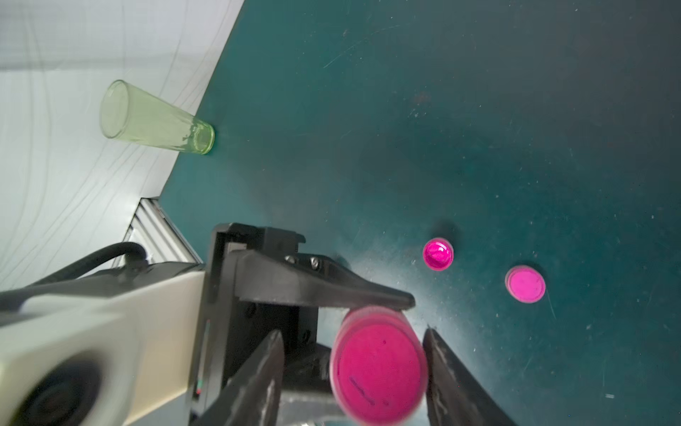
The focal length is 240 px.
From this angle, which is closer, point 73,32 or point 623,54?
point 623,54

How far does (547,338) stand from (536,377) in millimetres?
40

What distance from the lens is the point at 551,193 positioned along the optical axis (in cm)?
25.4

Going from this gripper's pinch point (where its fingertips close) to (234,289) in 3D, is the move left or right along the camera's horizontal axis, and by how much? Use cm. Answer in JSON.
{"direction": "left", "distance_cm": 5.5}

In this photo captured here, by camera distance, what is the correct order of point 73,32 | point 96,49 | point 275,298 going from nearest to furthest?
point 275,298
point 73,32
point 96,49

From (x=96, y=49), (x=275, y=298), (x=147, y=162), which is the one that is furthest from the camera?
(x=147, y=162)

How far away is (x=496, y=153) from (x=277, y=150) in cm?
32.2

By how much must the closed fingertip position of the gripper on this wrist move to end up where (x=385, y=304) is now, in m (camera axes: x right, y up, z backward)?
(0.018, 0.008, -0.018)

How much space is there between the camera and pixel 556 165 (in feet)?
0.832

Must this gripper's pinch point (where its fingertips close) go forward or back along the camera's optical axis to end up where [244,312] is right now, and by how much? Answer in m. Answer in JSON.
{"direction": "forward", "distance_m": 0.022}

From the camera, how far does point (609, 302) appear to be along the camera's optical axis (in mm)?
230

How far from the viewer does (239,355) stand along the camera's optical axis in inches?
4.46

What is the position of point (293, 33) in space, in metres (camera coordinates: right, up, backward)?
(-0.093, 0.281, -0.413)

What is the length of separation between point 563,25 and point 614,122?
4.43 inches

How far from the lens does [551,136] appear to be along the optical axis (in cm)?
25.7

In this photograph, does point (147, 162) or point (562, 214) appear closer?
point (562, 214)

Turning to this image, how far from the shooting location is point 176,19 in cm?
42.7

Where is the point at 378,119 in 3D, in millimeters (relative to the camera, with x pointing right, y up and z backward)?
(45, 116, -338)

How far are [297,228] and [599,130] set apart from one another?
376 mm

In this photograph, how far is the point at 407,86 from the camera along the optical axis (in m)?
0.325

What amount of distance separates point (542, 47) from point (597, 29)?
46mm

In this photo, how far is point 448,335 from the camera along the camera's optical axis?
283 millimetres

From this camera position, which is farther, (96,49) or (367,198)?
(96,49)

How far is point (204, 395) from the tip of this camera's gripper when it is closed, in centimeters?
7.2

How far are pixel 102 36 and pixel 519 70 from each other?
1.987 ft

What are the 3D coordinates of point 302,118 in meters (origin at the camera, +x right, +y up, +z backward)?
(-0.072, 0.137, -0.391)

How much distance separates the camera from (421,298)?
0.298 m
